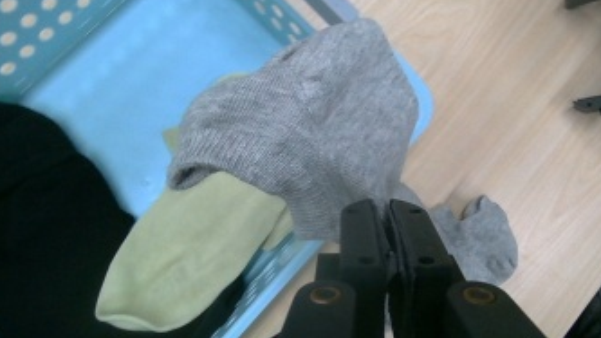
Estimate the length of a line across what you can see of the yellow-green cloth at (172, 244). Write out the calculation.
Real span ~ 7.2 cm
Edges: (141, 217), (223, 288)
Span in the image = sqrt((223 - 141)**2 + (288 - 217)**2) = 108 px
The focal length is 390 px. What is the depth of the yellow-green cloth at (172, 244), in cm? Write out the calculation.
Distance = focal length * real span / span in the image = 390 * 7.2 / 108 = 26.0 cm
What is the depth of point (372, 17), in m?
0.29
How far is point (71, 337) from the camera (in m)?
0.24
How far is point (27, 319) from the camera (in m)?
0.24
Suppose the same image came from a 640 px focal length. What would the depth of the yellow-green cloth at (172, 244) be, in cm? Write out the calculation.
Distance = focal length * real span / span in the image = 640 * 7.2 / 108 = 42.7 cm
